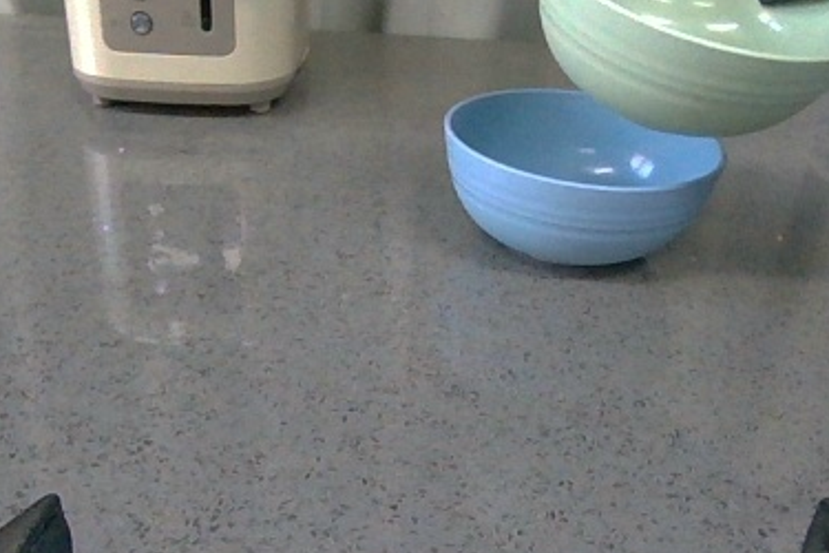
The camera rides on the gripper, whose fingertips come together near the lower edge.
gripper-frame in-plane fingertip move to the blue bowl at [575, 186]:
8.6 cm right / 5.6 cm down
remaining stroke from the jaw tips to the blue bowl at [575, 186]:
27.1 cm
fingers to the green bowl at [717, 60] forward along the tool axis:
26.5 cm
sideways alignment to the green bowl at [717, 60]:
13.2 cm right
